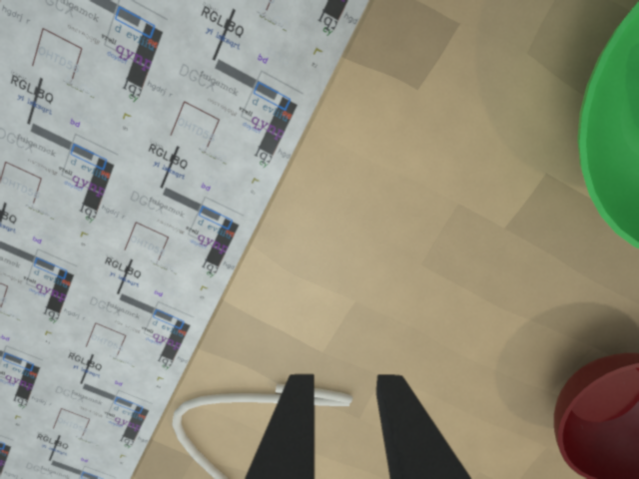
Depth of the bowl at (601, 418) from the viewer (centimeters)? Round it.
approximately 32 cm
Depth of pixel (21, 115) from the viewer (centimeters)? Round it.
approximately 114 cm
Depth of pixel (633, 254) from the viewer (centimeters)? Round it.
approximately 28 cm
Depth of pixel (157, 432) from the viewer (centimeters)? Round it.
approximately 33 cm
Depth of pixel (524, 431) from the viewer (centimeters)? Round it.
approximately 33 cm
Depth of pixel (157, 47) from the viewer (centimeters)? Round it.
approximately 109 cm
